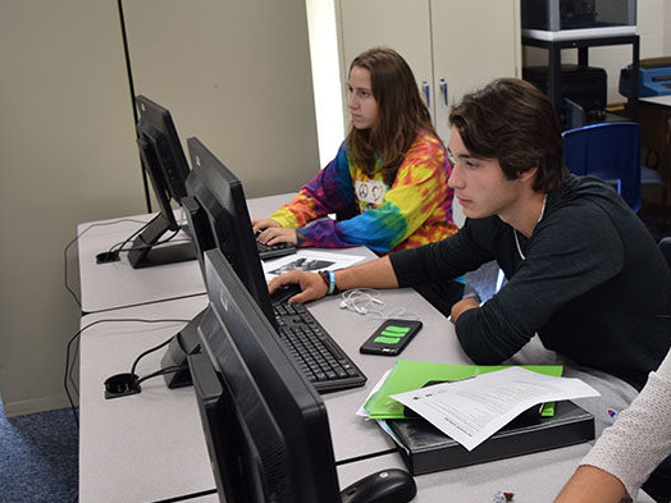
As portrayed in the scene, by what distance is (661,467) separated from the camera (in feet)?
5.06

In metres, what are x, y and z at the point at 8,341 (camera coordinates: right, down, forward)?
(-1.21, 0.33, 3.51)

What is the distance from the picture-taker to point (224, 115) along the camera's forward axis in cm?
346

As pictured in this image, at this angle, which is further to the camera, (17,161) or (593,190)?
(17,161)

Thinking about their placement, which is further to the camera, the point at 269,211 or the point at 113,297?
the point at 269,211

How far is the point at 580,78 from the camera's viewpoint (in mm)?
4772

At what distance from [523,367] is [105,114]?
220 centimetres

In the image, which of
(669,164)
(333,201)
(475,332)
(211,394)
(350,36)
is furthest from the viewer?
(669,164)

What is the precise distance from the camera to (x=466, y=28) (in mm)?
4152

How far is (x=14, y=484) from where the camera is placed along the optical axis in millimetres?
2975

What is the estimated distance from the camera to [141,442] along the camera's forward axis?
1626mm

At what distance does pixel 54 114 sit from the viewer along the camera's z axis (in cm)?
333

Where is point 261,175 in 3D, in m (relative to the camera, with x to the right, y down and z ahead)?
(-0.28, -0.29, 3.56)

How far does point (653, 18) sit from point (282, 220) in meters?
3.44

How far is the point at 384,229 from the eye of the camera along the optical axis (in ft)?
8.84

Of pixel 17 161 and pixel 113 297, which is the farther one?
pixel 17 161

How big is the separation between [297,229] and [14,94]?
3.96 feet

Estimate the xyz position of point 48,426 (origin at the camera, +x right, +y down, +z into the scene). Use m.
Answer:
(-1.04, 0.64, 3.41)

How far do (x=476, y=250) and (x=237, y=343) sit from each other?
4.48 feet

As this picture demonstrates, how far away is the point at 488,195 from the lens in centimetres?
185

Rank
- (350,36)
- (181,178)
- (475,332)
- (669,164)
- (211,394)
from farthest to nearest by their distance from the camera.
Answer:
(669,164) > (350,36) > (181,178) > (475,332) > (211,394)

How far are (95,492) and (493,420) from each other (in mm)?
634

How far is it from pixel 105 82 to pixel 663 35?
11.7ft
